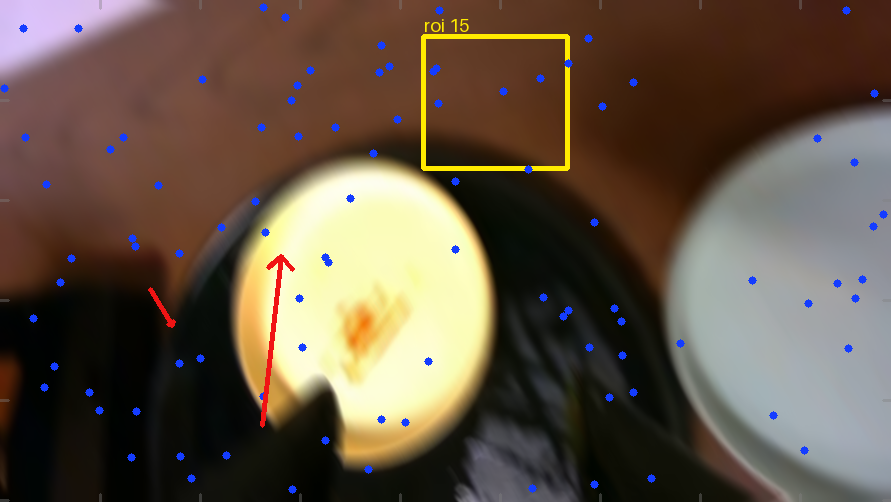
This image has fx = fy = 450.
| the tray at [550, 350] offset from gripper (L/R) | right 0.062 m |
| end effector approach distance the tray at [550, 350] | 0.142 m |
